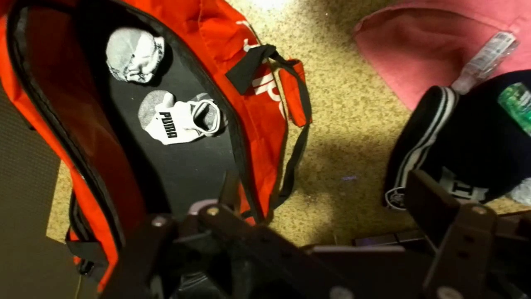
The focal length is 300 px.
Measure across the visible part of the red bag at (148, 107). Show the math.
Physical size ≈ 31.8 cm
Edges: (52, 147), (279, 55)
Size in the image = √((279 − 52)² + (147 − 55)²) = 245 px
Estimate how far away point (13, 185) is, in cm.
177.4
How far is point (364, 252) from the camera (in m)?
0.096
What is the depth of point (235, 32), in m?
0.390
